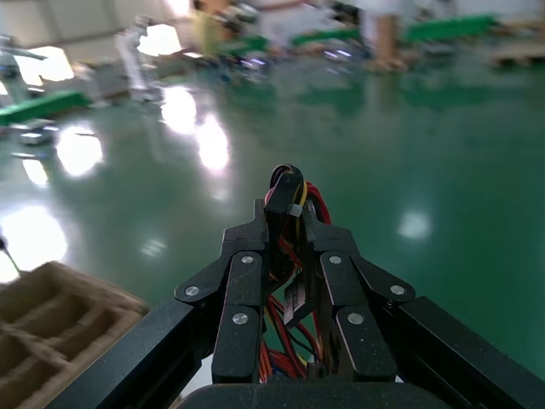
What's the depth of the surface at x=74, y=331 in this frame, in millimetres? 490
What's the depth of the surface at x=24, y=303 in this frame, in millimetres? 579
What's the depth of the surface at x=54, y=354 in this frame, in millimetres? 446
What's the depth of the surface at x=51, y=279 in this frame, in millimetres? 611
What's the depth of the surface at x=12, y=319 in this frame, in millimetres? 563
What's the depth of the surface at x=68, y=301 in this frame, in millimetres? 547
